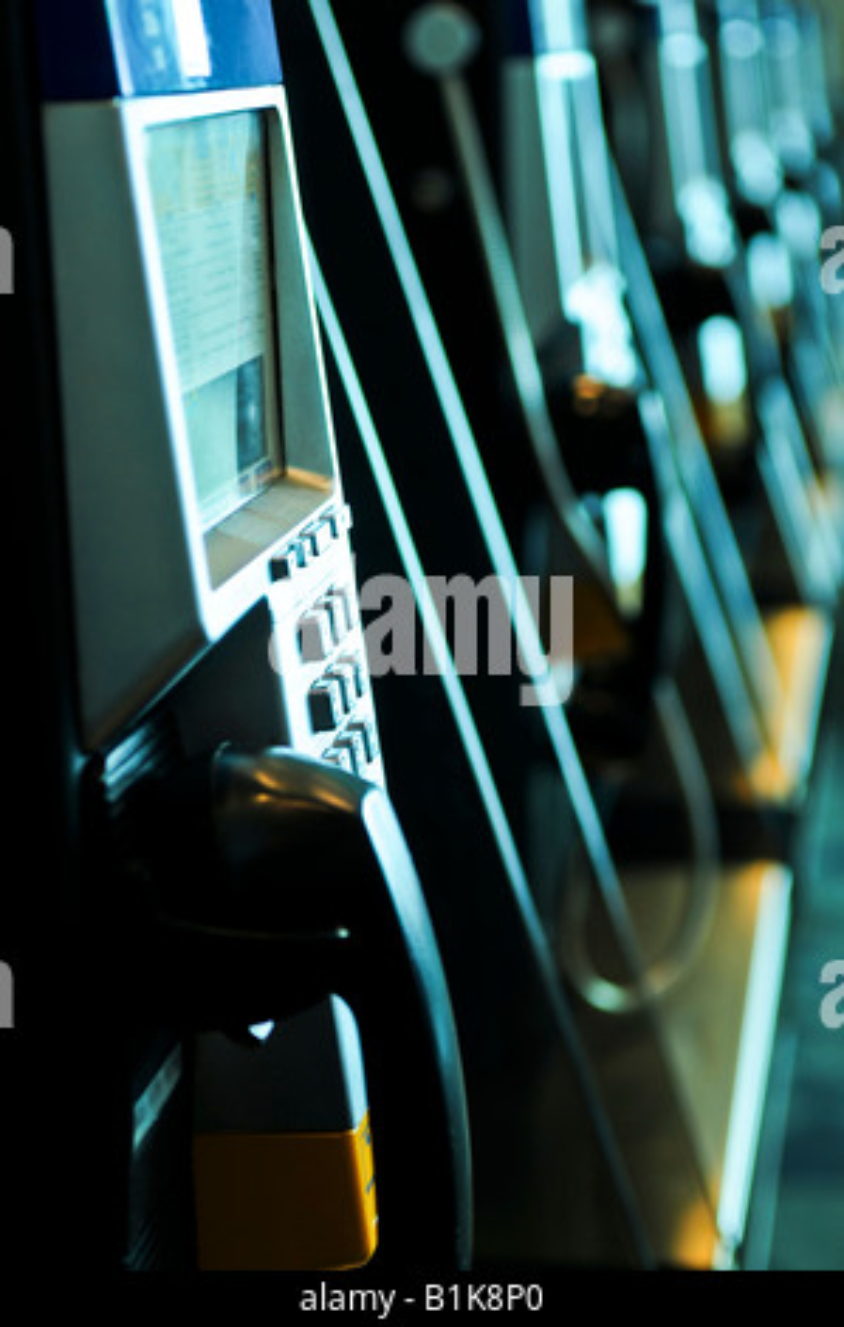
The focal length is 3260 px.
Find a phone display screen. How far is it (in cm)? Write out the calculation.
Location: (221, 300)
Endpoints: (207, 117), (235, 509)
Span in the image = √((235 − 207)² + (509 − 117)²) = 393 px
Actual span ≈ 13.2 cm
Distance = focal length × actual span ÷ span in the image = 3260 × 13.2 ÷ 393 = 109.5 cm
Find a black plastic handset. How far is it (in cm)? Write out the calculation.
Location: (314, 935)
Endpoints: (213, 755), (467, 1263)
Span in the image = √((467 − 213)² + (1263 − 755)²) = 568 px
Actual span ≈ 17.9 cm
Distance = focal length × actual span ÷ span in the image = 3260 × 17.9 ÷ 568 = 102.7 cm
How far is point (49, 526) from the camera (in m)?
0.96
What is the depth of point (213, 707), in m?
1.09
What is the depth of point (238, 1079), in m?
1.12
